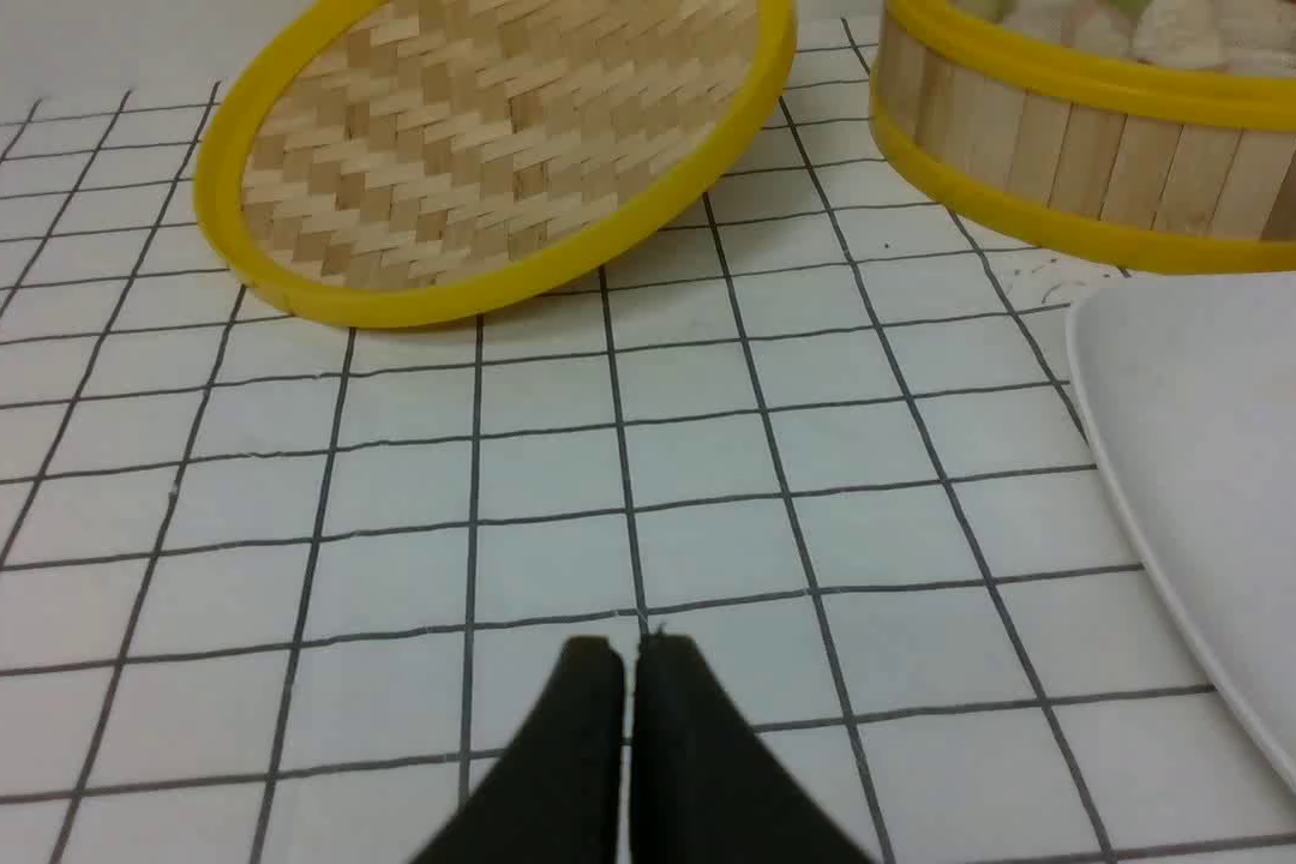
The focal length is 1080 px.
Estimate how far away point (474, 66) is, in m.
0.501
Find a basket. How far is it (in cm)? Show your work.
Position in the image: (1152, 169)
Edges: (1102, 261), (1139, 65)
Apparent span = √((1139 - 1102)² + (261 - 65)²) = 199 px
Real span ≈ 7.0 cm
Distance from the camera = focal length × real span / apparent span = 1080 × 7.0 / 199 = 38.0 cm
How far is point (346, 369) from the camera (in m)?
0.385
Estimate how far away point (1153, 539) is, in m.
0.289
